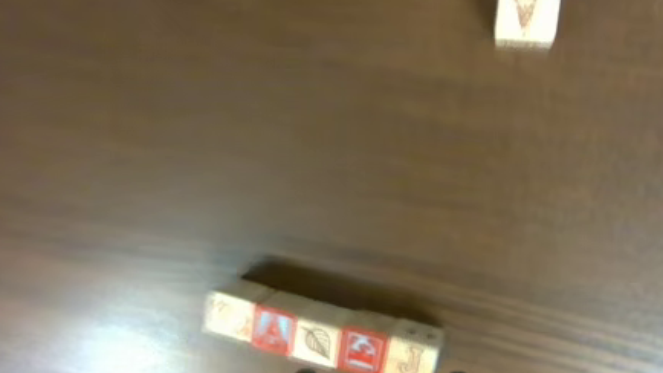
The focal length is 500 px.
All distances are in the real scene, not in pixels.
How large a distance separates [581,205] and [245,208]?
8.48 inches

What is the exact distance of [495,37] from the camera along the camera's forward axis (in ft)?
0.915

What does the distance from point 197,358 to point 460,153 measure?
247 mm

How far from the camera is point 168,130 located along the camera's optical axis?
0.358 meters

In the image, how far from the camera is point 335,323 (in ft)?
1.006

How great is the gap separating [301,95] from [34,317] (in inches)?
11.73

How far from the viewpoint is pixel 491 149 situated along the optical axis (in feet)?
0.941

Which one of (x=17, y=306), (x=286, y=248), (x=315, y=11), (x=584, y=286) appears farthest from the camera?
(x=17, y=306)

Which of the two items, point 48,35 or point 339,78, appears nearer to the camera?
point 339,78

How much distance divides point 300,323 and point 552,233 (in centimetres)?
16.3

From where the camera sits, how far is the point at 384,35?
0.300 meters

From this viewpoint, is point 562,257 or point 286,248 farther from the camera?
point 286,248

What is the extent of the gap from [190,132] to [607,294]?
0.943 feet

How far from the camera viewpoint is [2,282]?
430mm

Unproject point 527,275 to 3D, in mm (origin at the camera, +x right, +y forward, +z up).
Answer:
(119, 289, -54)

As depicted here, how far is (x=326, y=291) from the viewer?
334mm

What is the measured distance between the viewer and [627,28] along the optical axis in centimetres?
25.5

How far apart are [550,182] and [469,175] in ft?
0.154

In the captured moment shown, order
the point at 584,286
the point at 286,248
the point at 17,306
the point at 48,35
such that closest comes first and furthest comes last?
the point at 584,286 → the point at 286,248 → the point at 48,35 → the point at 17,306

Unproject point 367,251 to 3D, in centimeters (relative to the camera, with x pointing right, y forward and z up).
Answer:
(2.4, 32.1, -4.2)

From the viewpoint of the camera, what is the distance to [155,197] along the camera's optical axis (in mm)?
369

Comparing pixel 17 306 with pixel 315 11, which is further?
pixel 17 306

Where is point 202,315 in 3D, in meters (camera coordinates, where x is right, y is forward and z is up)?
(-0.094, 0.370, -0.095)
